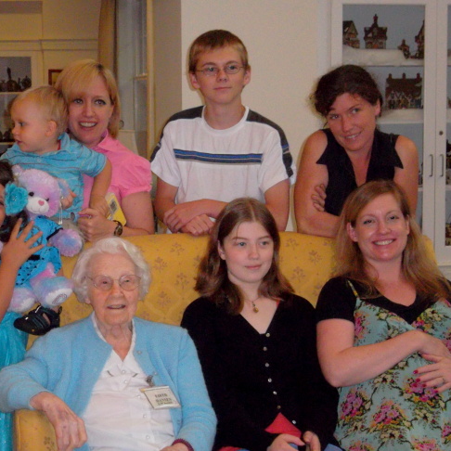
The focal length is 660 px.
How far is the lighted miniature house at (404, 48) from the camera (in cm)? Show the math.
Opposite edges: (401, 41), (409, 56)
Physical span ≈ 10.6 cm
Span in the image = √((409 − 401)² + (56 − 41)²) = 17 px
Depth = focal length × physical span ÷ span in the image = 660 × 10.6 ÷ 17 = 411.5 cm
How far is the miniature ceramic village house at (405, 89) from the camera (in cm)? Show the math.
Opposite edges: (384, 91), (422, 91)
Physical span ≈ 23.0 cm
Span in the image = 422 − 384 = 38 px
Depth = focal length × physical span ÷ span in the image = 660 × 23.0 ÷ 38 = 399.5 cm
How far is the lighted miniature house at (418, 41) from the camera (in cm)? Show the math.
Opposite edges: (423, 20), (422, 58)
Physical span ≈ 23.1 cm
Span in the image = √((423 − 422)² + (58 − 20)²) = 38 px
Depth = focal length × physical span ÷ span in the image = 660 × 23.1 ÷ 38 = 401.2 cm
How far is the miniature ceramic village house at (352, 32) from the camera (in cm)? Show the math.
Opposite edges: (350, 20), (351, 47)
Physical span ≈ 16.2 cm
Span in the image = √((351 − 350)² + (47 − 20)²) = 27 px
Depth = focal length × physical span ÷ span in the image = 660 × 16.2 ÷ 27 = 396.0 cm
